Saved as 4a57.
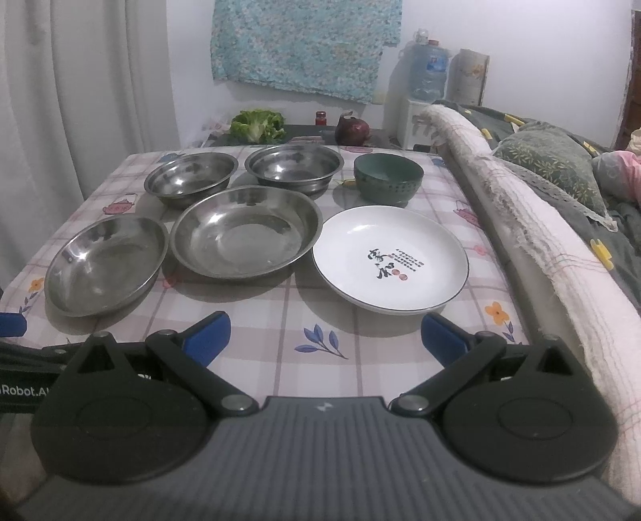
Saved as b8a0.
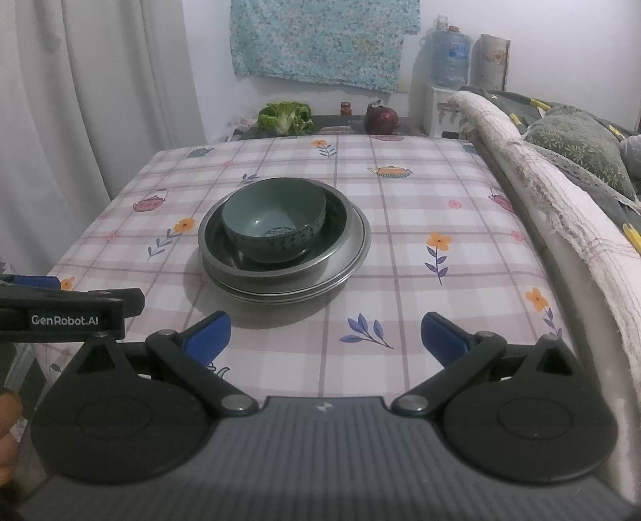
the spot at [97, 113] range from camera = 1.05 m
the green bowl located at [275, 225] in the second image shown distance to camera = 0.37 m
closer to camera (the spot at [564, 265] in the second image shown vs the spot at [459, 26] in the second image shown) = the spot at [564, 265] in the second image shown
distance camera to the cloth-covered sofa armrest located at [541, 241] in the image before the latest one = 0.34 m
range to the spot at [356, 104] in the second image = 2.07 m
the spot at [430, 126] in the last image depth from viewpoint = 1.89 m
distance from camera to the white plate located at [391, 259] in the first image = 0.36 m
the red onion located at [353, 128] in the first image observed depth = 0.76 m
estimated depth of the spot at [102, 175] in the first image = 1.28 m
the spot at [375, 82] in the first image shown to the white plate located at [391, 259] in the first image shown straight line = 1.98 m
